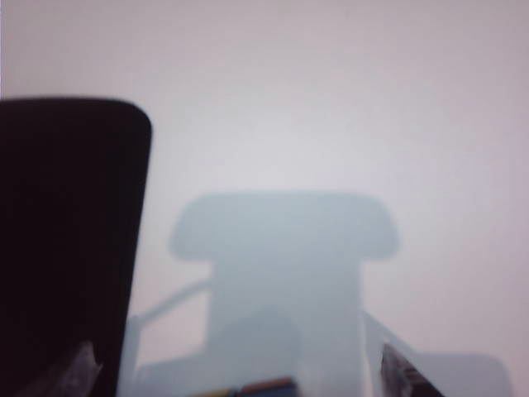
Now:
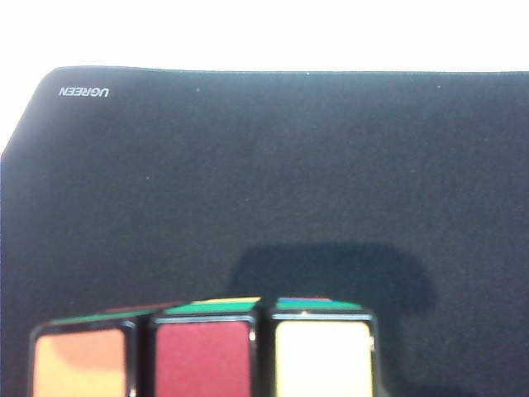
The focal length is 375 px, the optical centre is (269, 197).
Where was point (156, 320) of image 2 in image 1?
moved
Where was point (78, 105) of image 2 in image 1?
out of view
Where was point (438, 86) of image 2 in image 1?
out of view
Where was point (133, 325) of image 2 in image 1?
moved
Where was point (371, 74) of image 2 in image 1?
out of view
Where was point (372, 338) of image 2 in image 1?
moved
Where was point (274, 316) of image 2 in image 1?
moved
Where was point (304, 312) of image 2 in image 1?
moved
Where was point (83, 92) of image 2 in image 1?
out of view
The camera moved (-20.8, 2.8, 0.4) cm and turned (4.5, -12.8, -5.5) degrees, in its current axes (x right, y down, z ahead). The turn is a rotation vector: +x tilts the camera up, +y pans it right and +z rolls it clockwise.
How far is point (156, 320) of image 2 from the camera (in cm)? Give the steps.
In image 1: it moved, so can't triangulate
Depth: about 6.8 cm
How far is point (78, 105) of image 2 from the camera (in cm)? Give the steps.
In image 1: out of view, so can't triangulate
Depth: about 23.5 cm
